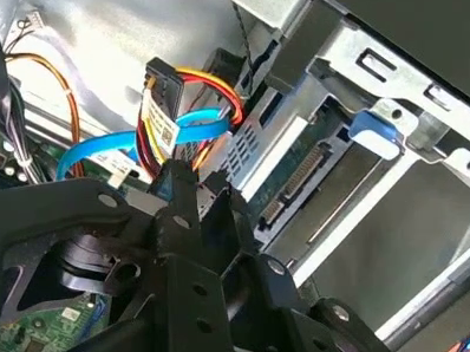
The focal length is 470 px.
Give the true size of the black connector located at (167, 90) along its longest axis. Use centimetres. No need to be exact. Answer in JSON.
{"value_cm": 2}
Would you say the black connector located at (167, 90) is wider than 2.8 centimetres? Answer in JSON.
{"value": false}
